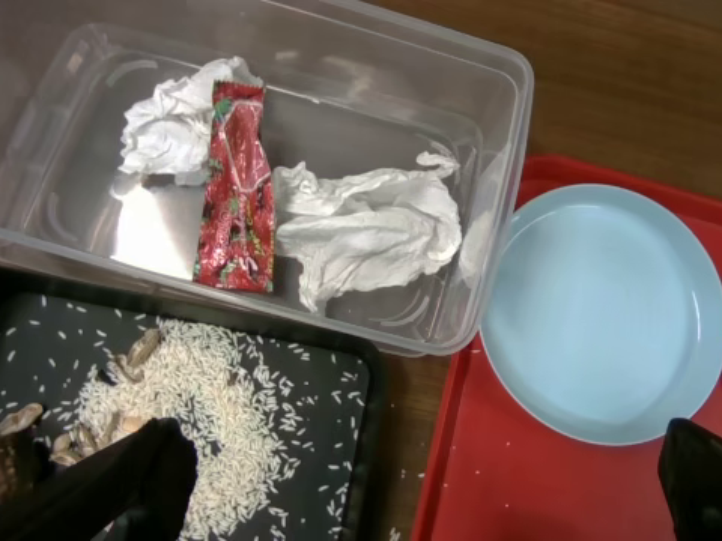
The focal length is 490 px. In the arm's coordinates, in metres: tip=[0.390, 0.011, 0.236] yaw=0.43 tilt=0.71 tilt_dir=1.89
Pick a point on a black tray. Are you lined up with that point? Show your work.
Black tray: at (8, 301)
Spot straight below the gripper: (390, 411)
Offset right in the picture ≈ -0.256 m
Offset up in the picture ≈ 0.067 m
Picture right, in the arm's axes = (cos(yaw), sin(yaw)) = (cos(0.43), sin(0.43)) = (0.909, 0.417)
Picture up, in the arm's axes = (-sin(yaw), cos(yaw)) = (-0.417, 0.909)
Move = offset right * picture right + offset up * picture up = -0.256 * (0.909, 0.417) + 0.067 * (-0.417, 0.909) = (-0.261, -0.046) m
Target = tip + move = (0.390, 0.011) + (-0.261, -0.046) = (0.129, -0.035) m
Distance to move = sqrt((-0.261)^2 + (-0.046)^2) = 0.265 m
Lined up (within 0.02 m)? 0.265 >= 0.02, so no
